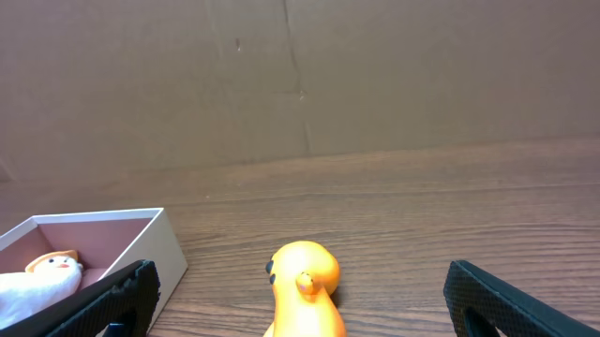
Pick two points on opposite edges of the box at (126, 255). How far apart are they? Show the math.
Real size ≈ 21.2 cm
Edge pixels: (24, 221), (182, 274)
Size in pixels = √((182 − 24)² + (274 − 221)²) = 167 px
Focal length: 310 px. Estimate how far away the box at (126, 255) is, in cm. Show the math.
Distance from the camera = focal length × real size ÷ size in pixels = 310 × 21.2 ÷ 167 = 39.4 cm
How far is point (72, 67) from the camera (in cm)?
62.6
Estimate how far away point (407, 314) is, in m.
0.281
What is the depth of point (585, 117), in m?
0.524
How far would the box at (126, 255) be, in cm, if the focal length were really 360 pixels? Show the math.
Distance from the camera = focal length × real size ÷ size in pixels = 360 × 21.2 ÷ 167 = 45.7 cm
